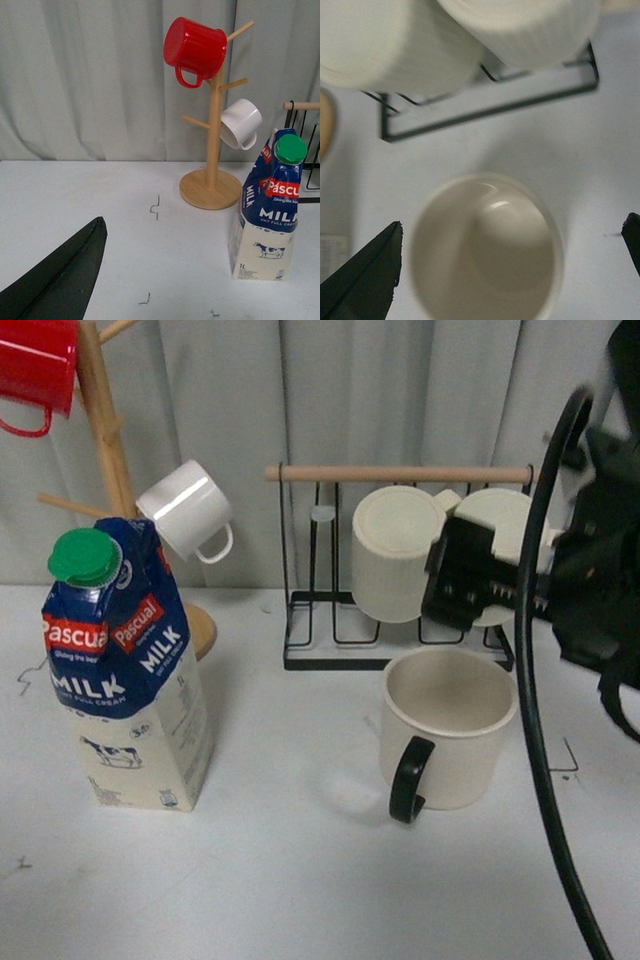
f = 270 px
required lateral move for the milk at (269,213) - right
the milk at (269,213) forward distance from tips along the gripper's axis - 6.0 in
